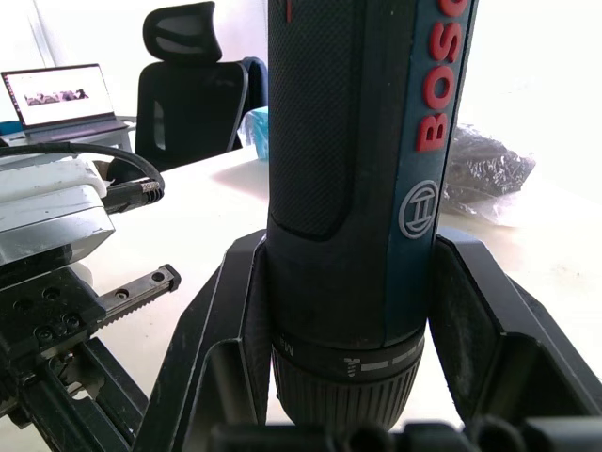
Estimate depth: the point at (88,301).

14 cm

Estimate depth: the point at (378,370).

8 cm

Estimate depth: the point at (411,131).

6 cm

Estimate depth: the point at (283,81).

7 cm

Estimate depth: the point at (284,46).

6 cm

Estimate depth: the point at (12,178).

11 cm

